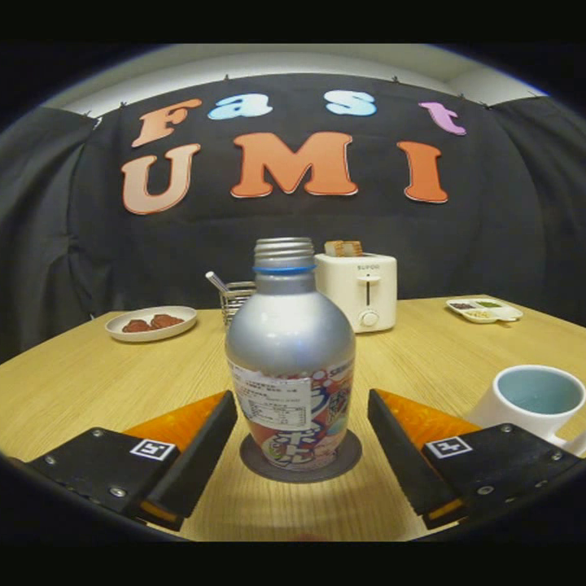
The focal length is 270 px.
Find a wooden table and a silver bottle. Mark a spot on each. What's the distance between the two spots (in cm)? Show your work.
Wooden table: at (92, 382), depth: about 27.4 cm
Silver bottle: at (291, 358), depth: about 11.2 cm
Difference across the image: about 29.3 cm
Depth difference = 27.4 - 11.2 = 16.2 cm
Straight-line distance = sqrt(difference across the image^2 + depth difference^2) = sqrt(29.3^2 + 16.2^2) = 33.5 cm
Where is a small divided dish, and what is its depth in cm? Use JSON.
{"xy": [483, 309], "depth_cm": 46.8}
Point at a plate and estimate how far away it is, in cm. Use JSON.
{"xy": [150, 323], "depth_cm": 51.0}
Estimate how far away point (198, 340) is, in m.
0.447
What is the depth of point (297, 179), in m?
0.672
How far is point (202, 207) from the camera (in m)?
0.720
